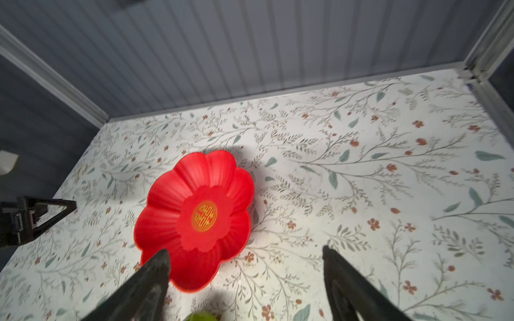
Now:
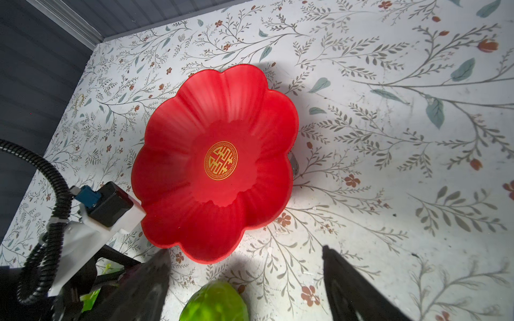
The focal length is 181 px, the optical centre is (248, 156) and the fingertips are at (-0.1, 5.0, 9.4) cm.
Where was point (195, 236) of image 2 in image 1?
[183, 275]
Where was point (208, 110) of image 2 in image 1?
[196, 179]
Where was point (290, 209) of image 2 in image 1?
[253, 249]
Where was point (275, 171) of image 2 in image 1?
[242, 221]
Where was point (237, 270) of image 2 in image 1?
[215, 303]
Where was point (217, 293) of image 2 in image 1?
[200, 318]
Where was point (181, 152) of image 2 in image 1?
[174, 211]
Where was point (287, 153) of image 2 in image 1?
[248, 207]
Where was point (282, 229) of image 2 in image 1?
[248, 264]
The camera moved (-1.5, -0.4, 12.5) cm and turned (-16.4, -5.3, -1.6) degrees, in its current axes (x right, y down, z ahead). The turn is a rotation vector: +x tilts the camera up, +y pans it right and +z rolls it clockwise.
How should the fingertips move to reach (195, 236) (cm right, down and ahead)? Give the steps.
In image 1: (183, 275)
Lens distortion: small, but non-square pixels can throw off triangulation
Depth ≈ 22.5 cm
Right of the camera ≈ -6.6 cm
Down from the camera ≈ 9.4 cm
From the fingertips = (right, down, depth) - fingertips = (-6.6, 9.4, 22.5) - (-0.1, 5.0, 9.4) = (-6.5, 4.4, 13.1) cm
Between the fingers? no
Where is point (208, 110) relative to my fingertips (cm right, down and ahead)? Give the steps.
In image 1: (196, 179)
Lens distortion: small, but non-square pixels can throw off triangulation
Depth ≈ 30.6 cm
Right of the camera ≈ -6.8 cm
Down from the camera ≈ -7.4 cm
From the fingertips = (right, down, depth) - fingertips = (-6.8, -7.4, 30.6) - (-0.1, 5.0, 9.4) = (-6.7, -12.4, 21.2) cm
Between the fingers? no
